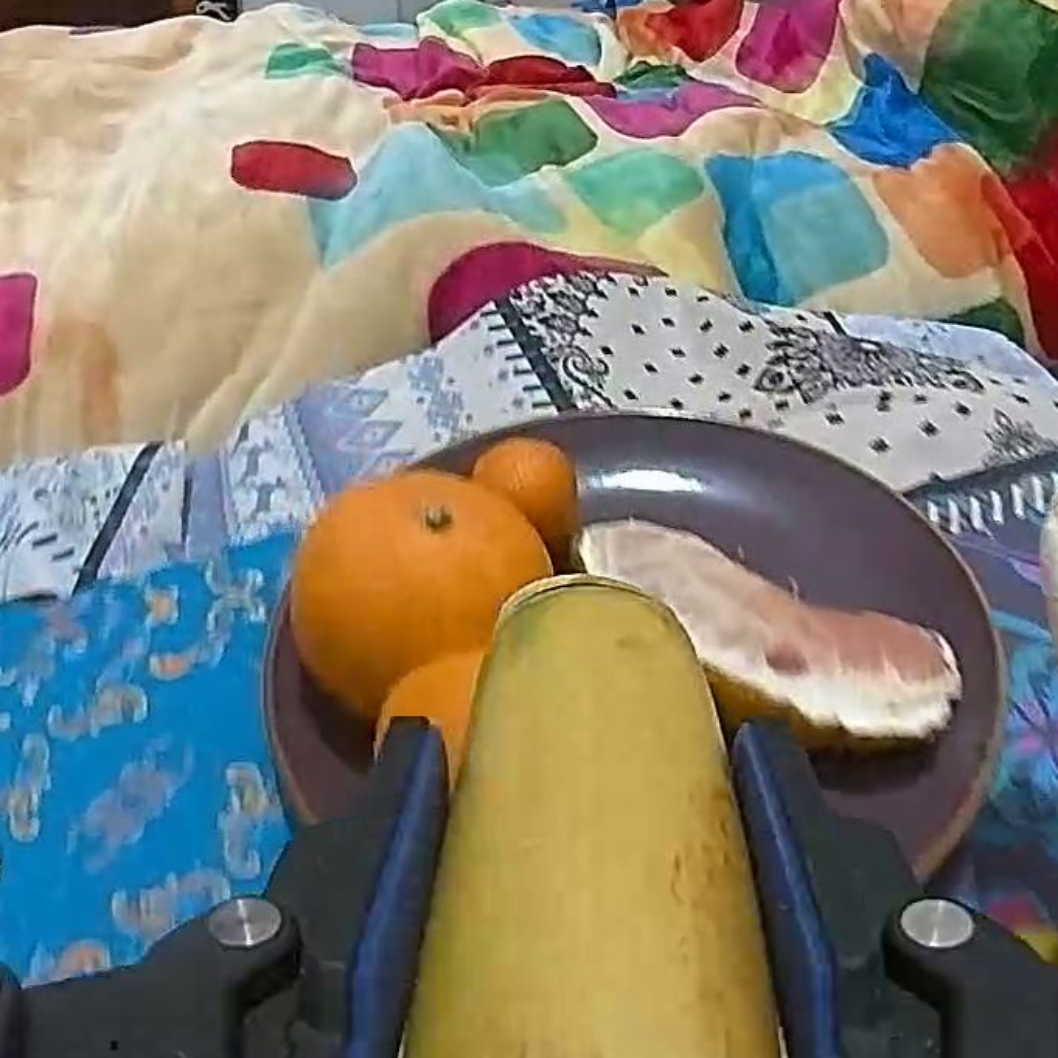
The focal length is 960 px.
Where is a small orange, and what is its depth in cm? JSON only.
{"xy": [527, 469], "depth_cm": 27.0}
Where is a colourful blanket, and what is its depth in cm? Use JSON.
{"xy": [27, 244], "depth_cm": 47.5}
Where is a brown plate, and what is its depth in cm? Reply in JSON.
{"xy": [803, 518], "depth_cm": 29.2}
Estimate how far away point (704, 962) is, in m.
0.08
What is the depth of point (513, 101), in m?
0.71
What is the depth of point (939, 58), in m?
0.69
